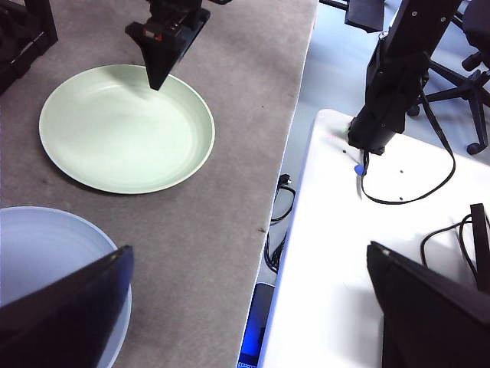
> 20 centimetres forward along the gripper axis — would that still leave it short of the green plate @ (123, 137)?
Yes.
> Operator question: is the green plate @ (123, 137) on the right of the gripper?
No.
